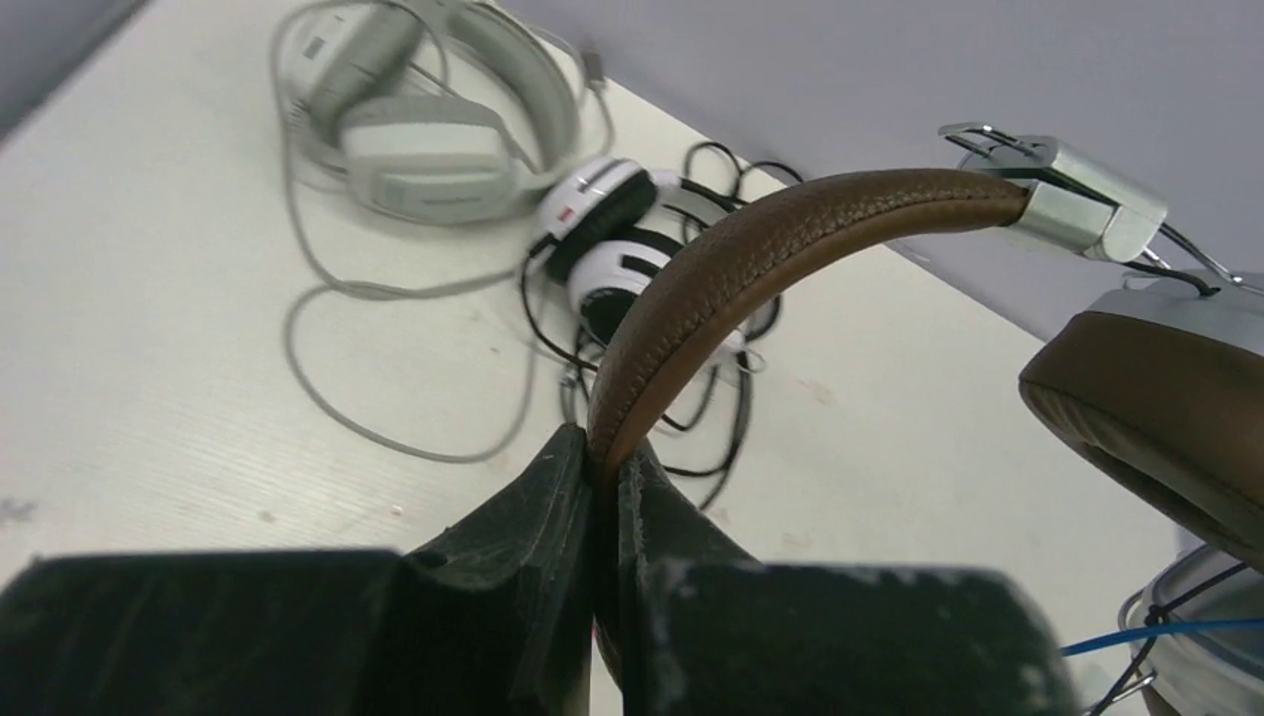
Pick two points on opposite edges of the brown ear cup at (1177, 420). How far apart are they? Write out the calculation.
True size ≈ 3.9 cm
Edges: (1129, 490), (1230, 344)
Apparent size = √((1230 − 1129)² + (490 − 344)²) = 178 px
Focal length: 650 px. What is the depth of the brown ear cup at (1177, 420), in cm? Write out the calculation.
Depth = focal length × true size ÷ apparent size = 650 × 3.9 ÷ 178 = 14.2 cm
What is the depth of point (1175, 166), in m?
0.528
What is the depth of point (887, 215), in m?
0.114
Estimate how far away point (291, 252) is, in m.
0.428
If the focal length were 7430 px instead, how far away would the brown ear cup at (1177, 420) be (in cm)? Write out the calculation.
Depth = focal length × true size ÷ apparent size = 7430 × 3.9 ÷ 178 = 162.8 cm
